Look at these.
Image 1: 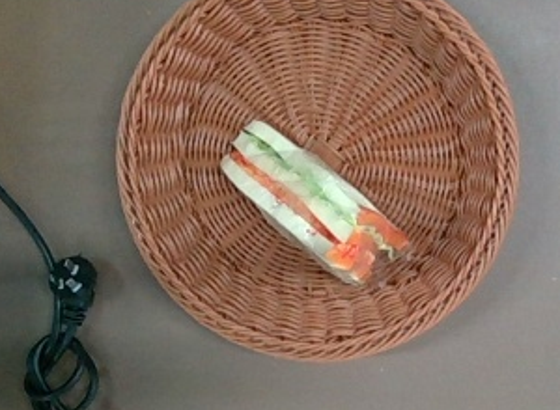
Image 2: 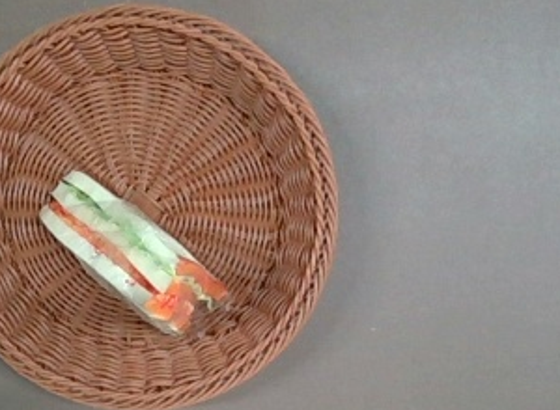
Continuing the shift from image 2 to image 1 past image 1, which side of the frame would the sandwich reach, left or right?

Right.

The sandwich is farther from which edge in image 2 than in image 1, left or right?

Right.

